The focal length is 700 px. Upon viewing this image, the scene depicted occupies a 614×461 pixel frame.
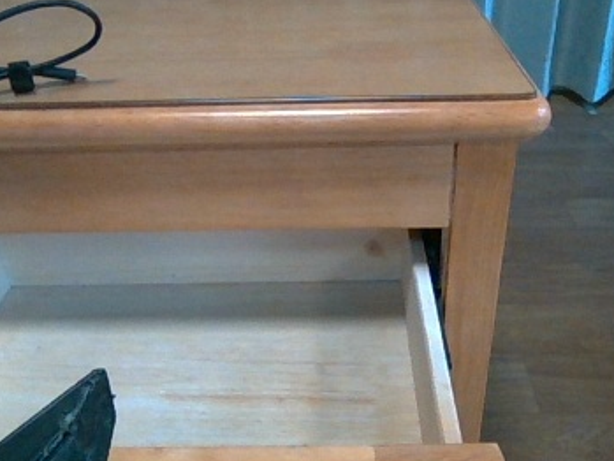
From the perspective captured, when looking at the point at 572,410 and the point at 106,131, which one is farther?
the point at 572,410

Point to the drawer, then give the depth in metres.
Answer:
(428, 347), 0.404 metres

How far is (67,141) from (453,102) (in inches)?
8.90

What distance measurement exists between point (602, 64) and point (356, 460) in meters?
1.52

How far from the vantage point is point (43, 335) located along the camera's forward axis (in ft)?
1.76

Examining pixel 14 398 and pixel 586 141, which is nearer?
pixel 14 398

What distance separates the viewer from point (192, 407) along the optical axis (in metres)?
0.47

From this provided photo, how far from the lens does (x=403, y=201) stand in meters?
0.44

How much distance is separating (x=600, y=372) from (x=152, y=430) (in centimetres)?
63.8

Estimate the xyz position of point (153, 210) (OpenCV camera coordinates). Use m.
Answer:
(-0.097, -0.013, 0.449)

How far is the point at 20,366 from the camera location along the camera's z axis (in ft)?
1.67

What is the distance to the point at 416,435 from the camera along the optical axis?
0.44 m

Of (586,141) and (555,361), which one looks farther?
(586,141)

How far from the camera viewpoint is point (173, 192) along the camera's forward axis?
44.1 centimetres

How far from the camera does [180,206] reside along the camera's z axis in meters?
0.45

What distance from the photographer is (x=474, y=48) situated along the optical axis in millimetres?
479

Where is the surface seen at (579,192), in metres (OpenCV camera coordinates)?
(0.503, -0.070, 1.273)

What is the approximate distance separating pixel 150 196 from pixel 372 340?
0.630ft
